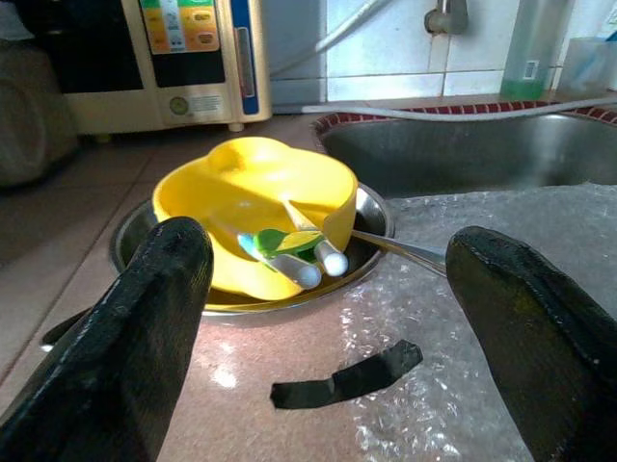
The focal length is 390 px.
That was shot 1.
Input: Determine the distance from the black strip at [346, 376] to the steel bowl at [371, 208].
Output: 0.114 m
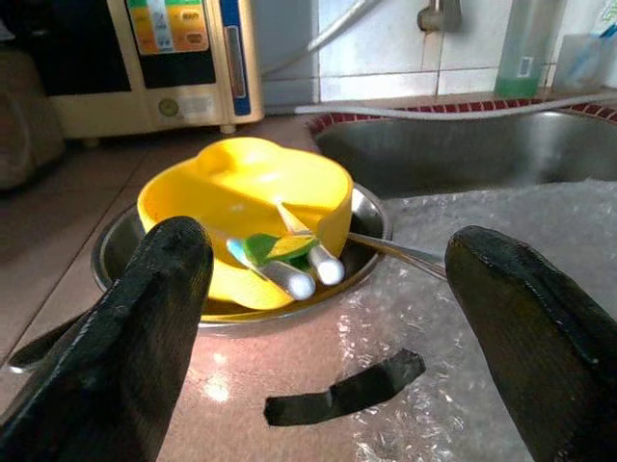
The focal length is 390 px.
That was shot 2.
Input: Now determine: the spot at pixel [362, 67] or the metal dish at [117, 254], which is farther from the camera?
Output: The spot at pixel [362, 67]
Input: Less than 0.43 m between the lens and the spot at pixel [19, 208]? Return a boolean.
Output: True
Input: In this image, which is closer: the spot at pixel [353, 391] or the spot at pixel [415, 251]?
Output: The spot at pixel [353, 391]
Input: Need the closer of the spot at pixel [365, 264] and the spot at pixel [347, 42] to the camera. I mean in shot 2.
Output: The spot at pixel [365, 264]
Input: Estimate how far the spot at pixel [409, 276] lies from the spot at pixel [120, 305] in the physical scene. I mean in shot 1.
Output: 0.148 m
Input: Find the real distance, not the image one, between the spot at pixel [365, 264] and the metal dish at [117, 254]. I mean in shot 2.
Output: 0.131 m
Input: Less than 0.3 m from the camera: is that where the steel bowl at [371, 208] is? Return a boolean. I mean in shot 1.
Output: True
